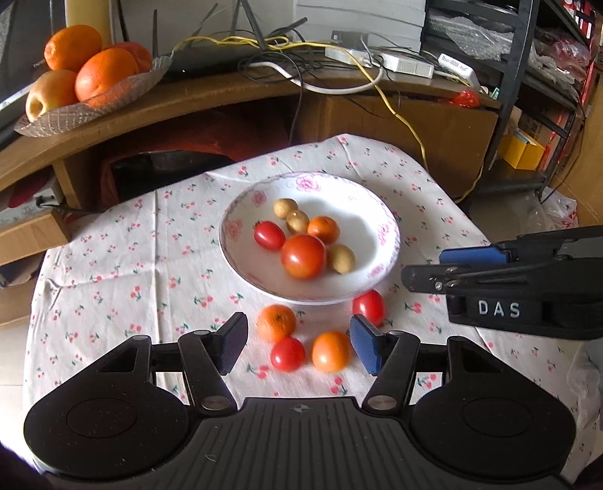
Where along the depth axis is the mandarin @ 276,323, counting from the camera? -> 223mm.
Say which is more distant from the camera: the curved wooden desk @ 211,98 or the big tomato @ 303,256. -> The curved wooden desk.
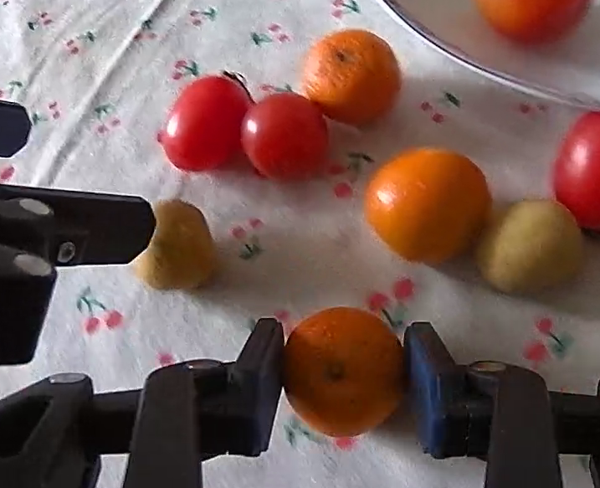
Where along the depth axis is the point at 177,398, counting from the camera? -> 89mm.
Say which is more distant from the camera: the point at 74,449 or the pale yellow fruit @ 182,251. -> The pale yellow fruit @ 182,251.
